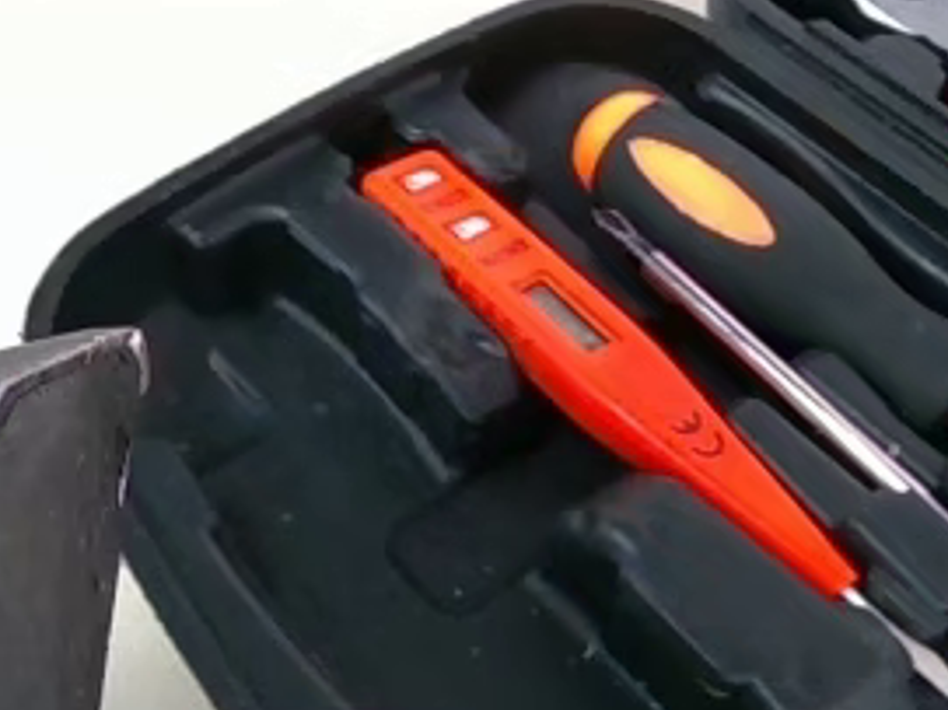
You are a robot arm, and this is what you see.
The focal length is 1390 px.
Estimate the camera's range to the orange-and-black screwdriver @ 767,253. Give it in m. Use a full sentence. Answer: The range from the camera to the orange-and-black screwdriver @ 767,253 is 0.225 m.
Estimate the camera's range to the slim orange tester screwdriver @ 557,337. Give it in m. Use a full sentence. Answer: The range from the camera to the slim orange tester screwdriver @ 557,337 is 0.216 m.
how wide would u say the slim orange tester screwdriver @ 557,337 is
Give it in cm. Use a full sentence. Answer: The estimated width of the slim orange tester screwdriver @ 557,337 is 1.8 cm.
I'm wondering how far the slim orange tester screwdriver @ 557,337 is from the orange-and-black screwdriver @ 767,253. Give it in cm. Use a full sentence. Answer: The distance separating the orange-and-black screwdriver @ 767,253 and the slim orange tester screwdriver @ 557,337 is roughly 3.8 cm.
